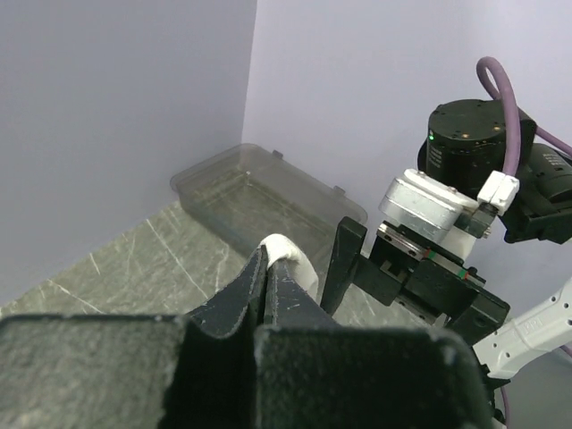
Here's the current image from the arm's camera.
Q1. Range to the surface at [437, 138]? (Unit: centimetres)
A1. 25.8 centimetres.

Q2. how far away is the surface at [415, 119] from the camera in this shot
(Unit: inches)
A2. 29.0 inches.

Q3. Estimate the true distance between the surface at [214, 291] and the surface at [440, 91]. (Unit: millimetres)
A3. 610 millimetres.

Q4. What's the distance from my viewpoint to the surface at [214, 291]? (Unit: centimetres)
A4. 73.8 centimetres.

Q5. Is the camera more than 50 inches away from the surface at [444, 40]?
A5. No.

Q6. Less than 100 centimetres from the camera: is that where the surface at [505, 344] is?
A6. Yes.

